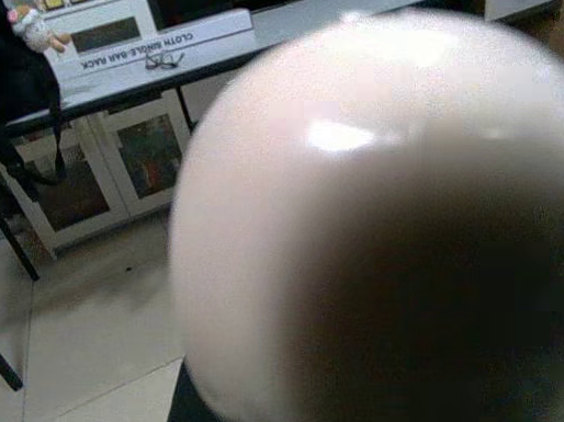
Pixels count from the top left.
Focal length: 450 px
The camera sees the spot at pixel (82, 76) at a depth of 108.5 centimeters.
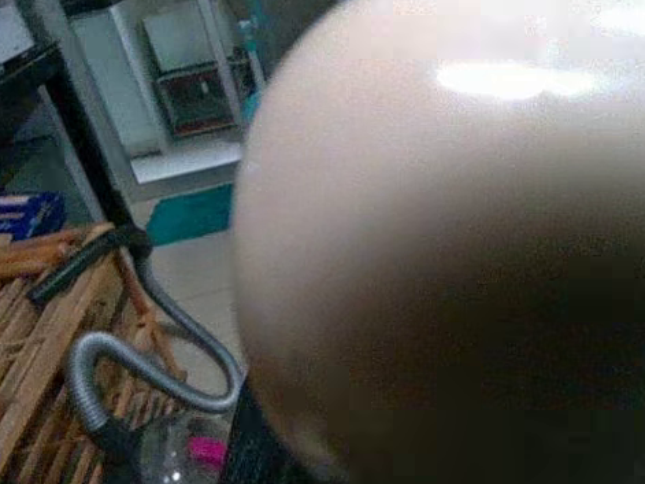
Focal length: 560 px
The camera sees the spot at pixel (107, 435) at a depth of 70.7 centimeters.
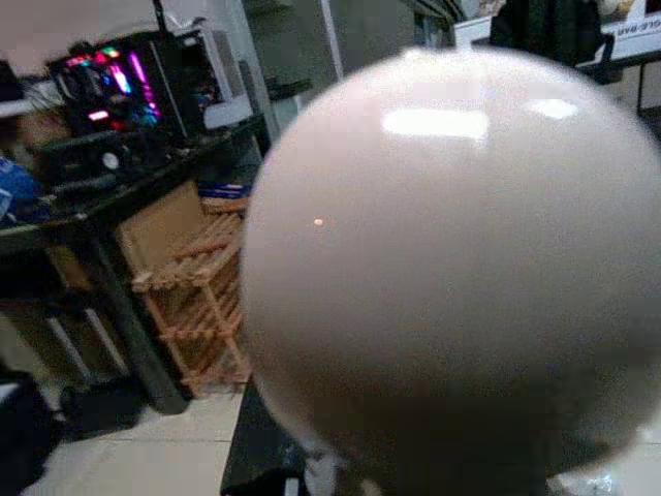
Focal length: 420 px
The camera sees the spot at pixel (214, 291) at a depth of 127.2 centimeters.
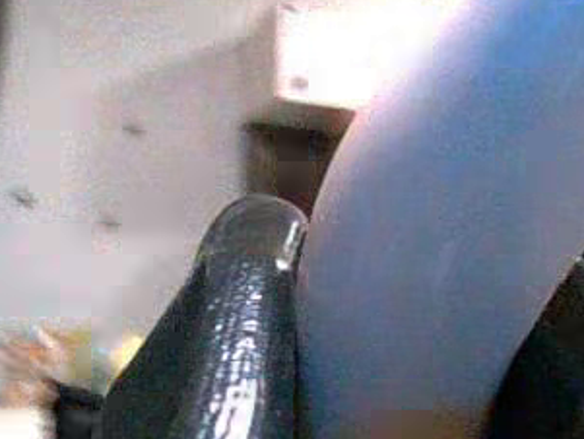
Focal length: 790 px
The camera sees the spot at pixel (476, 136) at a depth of 6.0 centimeters.
